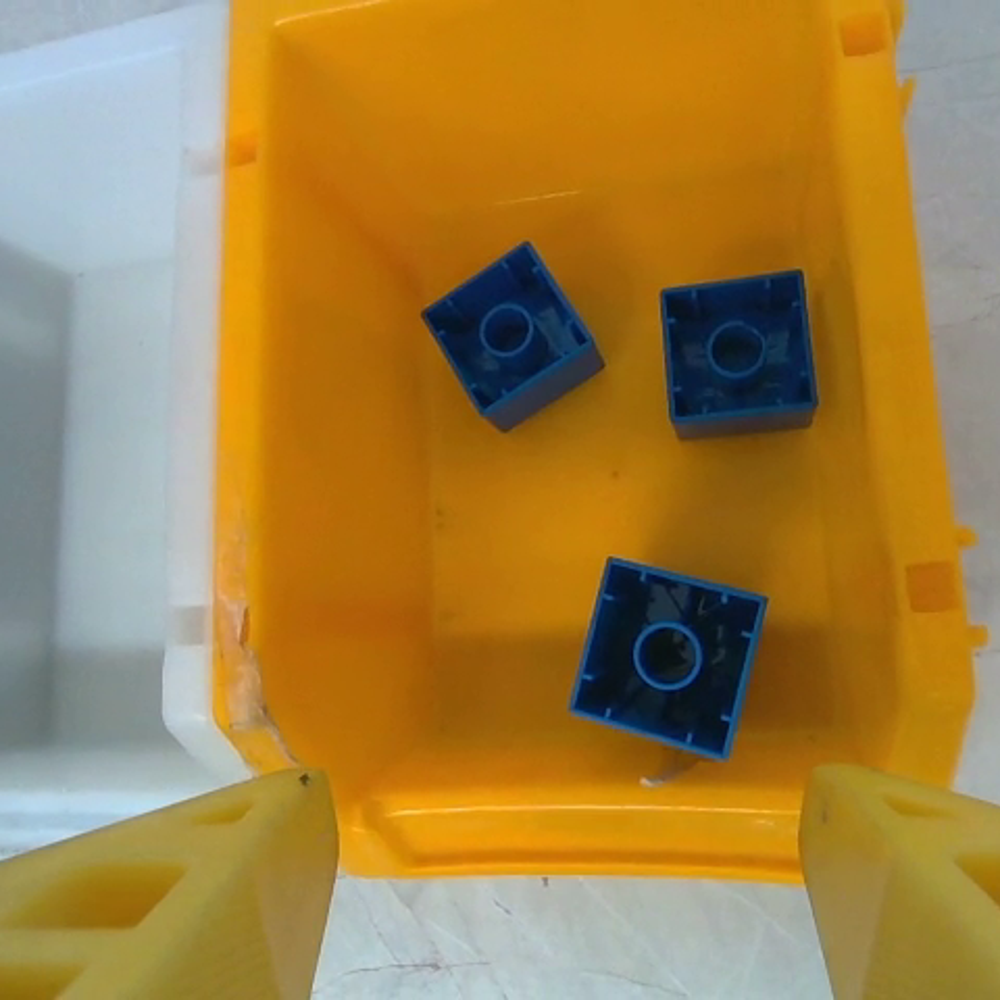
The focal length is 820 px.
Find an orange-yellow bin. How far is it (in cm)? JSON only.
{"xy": [313, 311], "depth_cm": 16.7}
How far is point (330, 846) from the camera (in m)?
0.092
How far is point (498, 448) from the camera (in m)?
0.215
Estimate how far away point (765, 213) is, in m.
0.207
